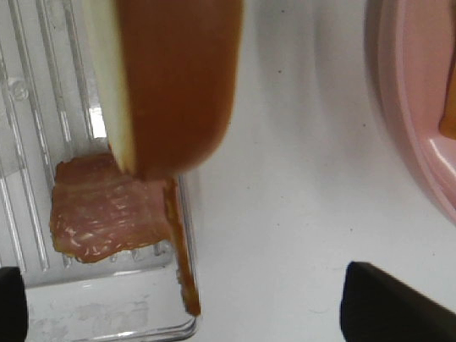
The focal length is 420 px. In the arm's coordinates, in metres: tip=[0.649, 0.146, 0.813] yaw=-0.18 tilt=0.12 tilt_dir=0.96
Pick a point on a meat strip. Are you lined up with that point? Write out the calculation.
Meat strip: at (110, 216)
Where the gripper would land: (174, 228)
Offset right in the image ≈ -0.028 m
Offset up in the image ≈ 0.001 m
Image right, in the arm's axes = (cos(yaw), sin(yaw)) = (cos(-0.18), sin(-0.18)) = (0.984, -0.179)
Image up, in the arm's axes = (-sin(yaw), cos(yaw)) = (0.179, 0.984)
Move = offset right * image right + offset up * image up = -0.028 * (0.984, -0.179) + 0.001 * (0.179, 0.984) = (-0.027, 0.006) m
New position = tip + move = (0.649, 0.146) + (-0.027, 0.006) = (0.622, 0.152) m
Distance to move = sqrt((-0.027)^2 + 0.006^2) = 0.028 m
Lined up (within 0.02 m)? 0.028 >= 0.02, so no
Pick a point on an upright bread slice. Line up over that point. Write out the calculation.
Upright bread slice: at (169, 76)
Where the gripper would land: (174, 228)
Offset right in the image ≈ -0.007 m
Offset up in the image ≈ 0.061 m
Image right, in the arm's axes = (cos(yaw), sin(yaw)) = (cos(-0.18), sin(-0.18)) = (0.984, -0.179)
Image up, in the arm's axes = (-sin(yaw), cos(yaw)) = (0.179, 0.984)
Move = offset right * image right + offset up * image up = -0.007 * (0.984, -0.179) + 0.061 * (0.179, 0.984) = (0.004, 0.061) m
New position = tip + move = (0.649, 0.146) + (0.004, 0.061) = (0.653, 0.207) m
Distance to move = sqrt(0.004^2 + 0.061^2) = 0.061 m
Already lined up (within 0.02 m)? 0.061 >= 0.02, so no
